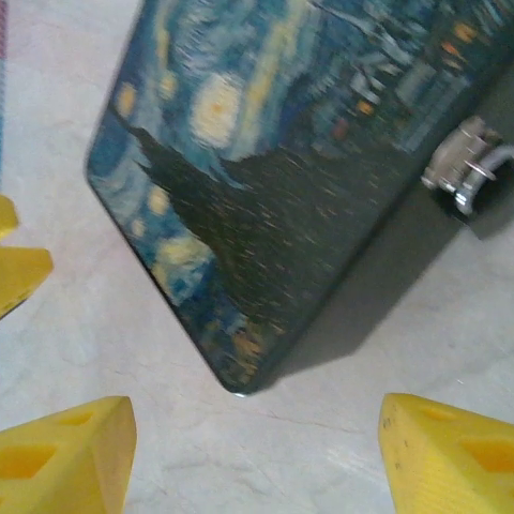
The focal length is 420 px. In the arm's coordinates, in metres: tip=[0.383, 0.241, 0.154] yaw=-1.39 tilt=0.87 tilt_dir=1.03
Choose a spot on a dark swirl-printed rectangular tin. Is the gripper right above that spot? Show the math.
Dark swirl-printed rectangular tin: pixel (269, 125)
Where the gripper would land: (449, 347)
Offset right in the picture ≈ -0.033 m
Offset up in the picture ≈ 0.089 m
Picture right, in the arm's axes = (cos(yaw), sin(yaw)) = (cos(-1.39), sin(-1.39)) = (0.180, -0.984)
Picture up, in the arm's axes = (-sin(yaw), cos(yaw)) = (0.984, 0.180)
Move = offset right · picture right + offset up · picture up = -0.033 · (0.180, -0.984) + 0.089 · (0.984, 0.180) = (0.082, 0.048) m
Goal = tip + move = (0.383, 0.241) + (0.082, 0.048) = (0.465, 0.289) m
Distance to move = √(0.082² + 0.048²) = 0.095 m
Lined up (within 0.02 m)? 0.095 ≥ 0.02, so no
